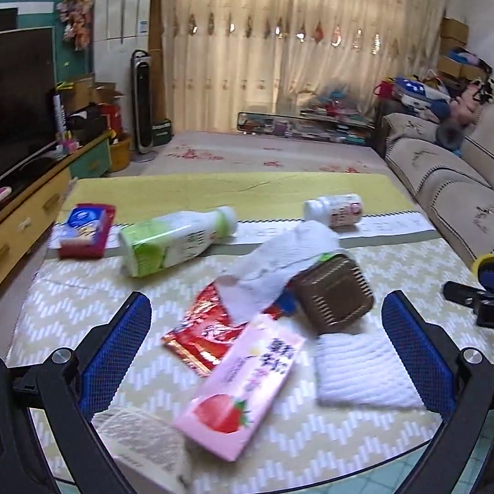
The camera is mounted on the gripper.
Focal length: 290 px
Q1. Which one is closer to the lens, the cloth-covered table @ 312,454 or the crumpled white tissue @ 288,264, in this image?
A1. the cloth-covered table

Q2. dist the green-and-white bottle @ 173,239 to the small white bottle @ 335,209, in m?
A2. 0.230 m

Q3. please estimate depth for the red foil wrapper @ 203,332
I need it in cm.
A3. 25.5 cm

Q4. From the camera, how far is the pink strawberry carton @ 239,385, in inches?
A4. 7.2 in

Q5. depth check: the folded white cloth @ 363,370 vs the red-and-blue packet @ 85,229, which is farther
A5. the red-and-blue packet

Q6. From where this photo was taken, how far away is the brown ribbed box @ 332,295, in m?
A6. 0.254 m

